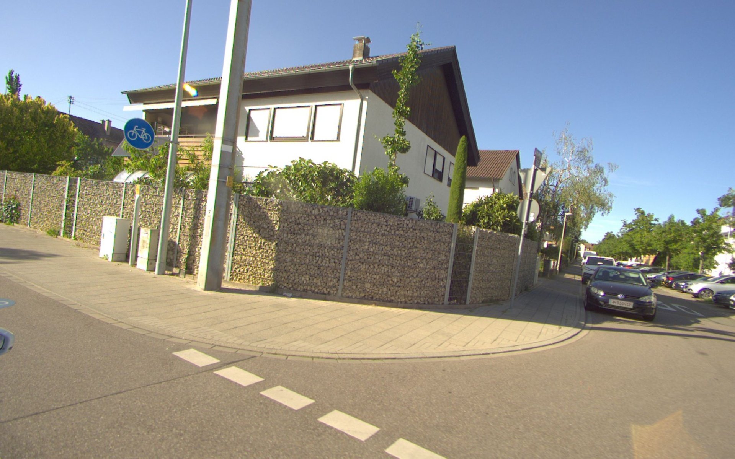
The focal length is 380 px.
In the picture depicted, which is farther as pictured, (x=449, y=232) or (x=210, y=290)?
(x=449, y=232)

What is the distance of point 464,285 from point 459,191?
11.6 feet

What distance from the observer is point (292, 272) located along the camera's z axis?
783 centimetres

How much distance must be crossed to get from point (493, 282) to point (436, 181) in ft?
30.6

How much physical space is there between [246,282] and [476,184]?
2617 centimetres

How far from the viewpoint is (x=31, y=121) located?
23552 mm

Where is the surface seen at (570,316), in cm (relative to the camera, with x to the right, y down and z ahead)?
(528, 195, 991)

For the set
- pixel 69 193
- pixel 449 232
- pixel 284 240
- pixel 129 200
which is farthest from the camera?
pixel 69 193

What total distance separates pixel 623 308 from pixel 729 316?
1014 centimetres

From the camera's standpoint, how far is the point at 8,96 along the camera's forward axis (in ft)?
75.7

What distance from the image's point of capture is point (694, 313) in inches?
625

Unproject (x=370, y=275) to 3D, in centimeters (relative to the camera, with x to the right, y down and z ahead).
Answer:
(2, 72, 789)

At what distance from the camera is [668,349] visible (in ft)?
25.0

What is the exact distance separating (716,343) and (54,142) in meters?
34.9

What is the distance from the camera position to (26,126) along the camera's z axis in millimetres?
23342

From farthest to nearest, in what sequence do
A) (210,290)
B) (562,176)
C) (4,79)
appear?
(562,176)
(4,79)
(210,290)

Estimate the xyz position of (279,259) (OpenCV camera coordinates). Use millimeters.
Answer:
(-1880, 401, 7896)

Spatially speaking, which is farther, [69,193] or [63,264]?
[69,193]

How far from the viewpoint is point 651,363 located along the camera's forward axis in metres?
6.39

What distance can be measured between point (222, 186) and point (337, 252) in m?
2.56

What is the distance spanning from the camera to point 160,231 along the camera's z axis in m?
9.15

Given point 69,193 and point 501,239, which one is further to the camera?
point 69,193

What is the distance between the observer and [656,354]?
7.03 metres
